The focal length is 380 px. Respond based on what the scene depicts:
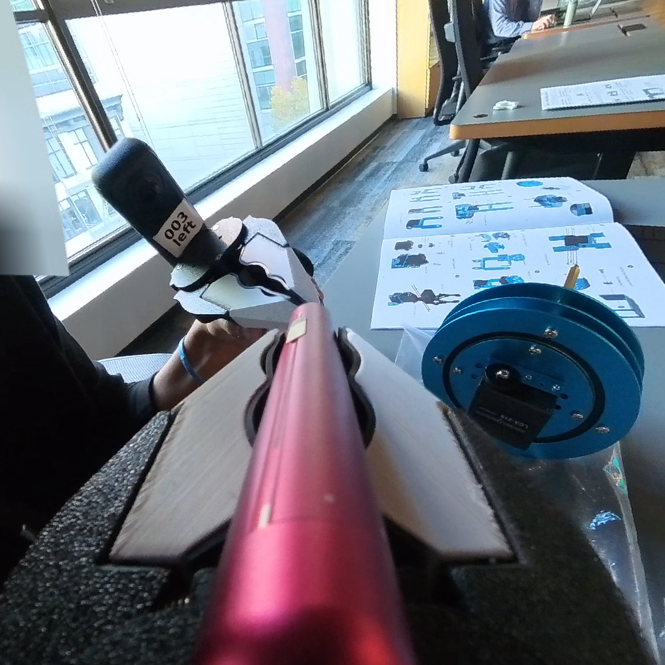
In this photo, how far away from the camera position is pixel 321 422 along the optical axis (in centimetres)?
6.4

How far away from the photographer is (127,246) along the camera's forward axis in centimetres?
189.9

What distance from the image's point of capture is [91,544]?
0.192 ft

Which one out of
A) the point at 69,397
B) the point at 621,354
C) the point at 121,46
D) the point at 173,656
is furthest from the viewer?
the point at 121,46

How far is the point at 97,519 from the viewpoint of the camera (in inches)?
2.47

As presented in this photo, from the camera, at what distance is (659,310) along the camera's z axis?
38.0cm

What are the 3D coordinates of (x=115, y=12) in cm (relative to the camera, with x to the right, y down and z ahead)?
(-96.5, -137.7, 179.1)

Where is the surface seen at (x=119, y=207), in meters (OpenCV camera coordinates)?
(-0.145, -0.081, 0.261)

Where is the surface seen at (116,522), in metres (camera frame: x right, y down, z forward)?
(-0.039, 0.034, 0.063)

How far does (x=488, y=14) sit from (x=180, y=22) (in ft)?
8.34

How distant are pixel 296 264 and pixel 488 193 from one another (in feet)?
1.65

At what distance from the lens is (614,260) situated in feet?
1.48

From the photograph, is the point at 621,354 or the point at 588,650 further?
the point at 621,354

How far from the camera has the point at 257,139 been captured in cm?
280.3

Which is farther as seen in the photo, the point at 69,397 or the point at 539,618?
the point at 69,397

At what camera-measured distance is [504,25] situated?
3.44 meters

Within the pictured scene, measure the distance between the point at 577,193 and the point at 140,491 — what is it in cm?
66.7

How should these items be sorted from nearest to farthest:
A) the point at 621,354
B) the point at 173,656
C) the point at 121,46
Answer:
the point at 173,656 → the point at 621,354 → the point at 121,46

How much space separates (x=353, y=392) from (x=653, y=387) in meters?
0.32

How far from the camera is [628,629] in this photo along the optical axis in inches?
2.03

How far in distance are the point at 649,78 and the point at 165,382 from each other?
54.41 inches

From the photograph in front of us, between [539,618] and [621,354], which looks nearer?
[539,618]

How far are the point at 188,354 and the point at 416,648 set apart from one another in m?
0.36
